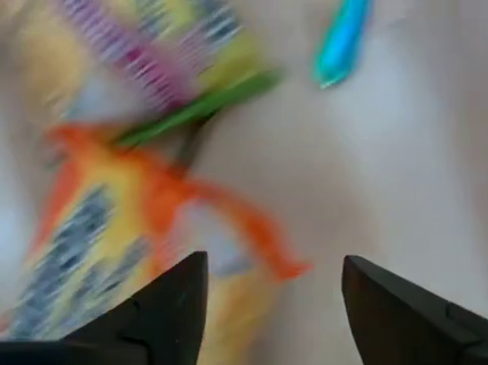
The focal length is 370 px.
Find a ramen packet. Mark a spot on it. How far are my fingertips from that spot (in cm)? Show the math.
Where the fingertips would meet: at (279, 269), depth ≈ 10.9 cm
Ramen packet: at (122, 58), depth ≈ 15.0 cm
Ahead = object depth − fingertip depth = 15.0 − 10.9 = 4.1 cm
Right of the fingertips ≈ -6.0 cm
Down from the fingertips ≈ -7.9 cm
Total distance = √(ahead² + right² + down²) = √(4.1² + (-6.0)² + (-7.9)²) = 10.7 cm
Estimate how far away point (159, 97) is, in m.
0.15
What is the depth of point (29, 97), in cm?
19.9
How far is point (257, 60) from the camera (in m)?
0.16
